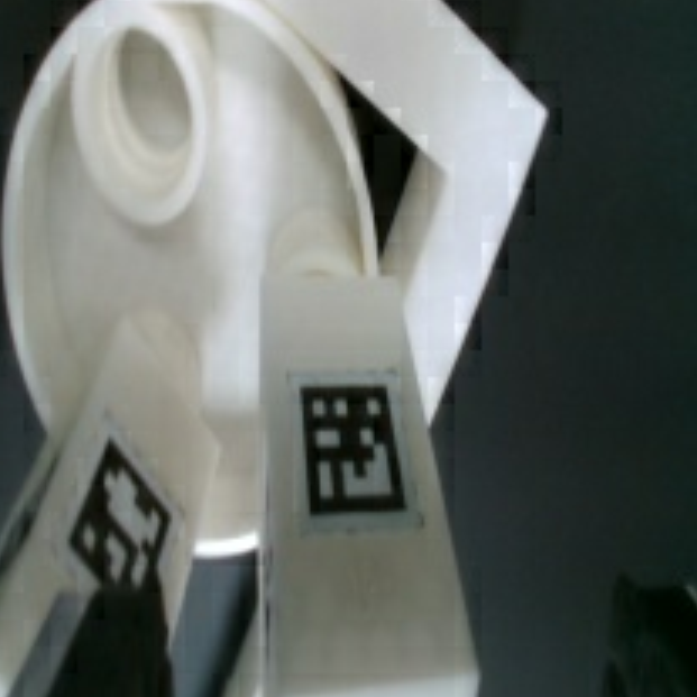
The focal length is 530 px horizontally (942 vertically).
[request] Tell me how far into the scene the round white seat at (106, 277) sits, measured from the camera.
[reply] 17.0 cm
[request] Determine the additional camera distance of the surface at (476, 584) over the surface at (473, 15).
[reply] 5.9 cm
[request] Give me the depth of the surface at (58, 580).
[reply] 11.8 cm
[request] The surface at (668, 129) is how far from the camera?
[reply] 18.3 cm
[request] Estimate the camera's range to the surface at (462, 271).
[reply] 15.6 cm
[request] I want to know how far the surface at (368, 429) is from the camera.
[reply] 11.8 cm
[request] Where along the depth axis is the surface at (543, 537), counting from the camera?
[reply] 22.3 cm
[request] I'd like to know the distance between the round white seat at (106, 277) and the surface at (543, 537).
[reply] 17.7 cm
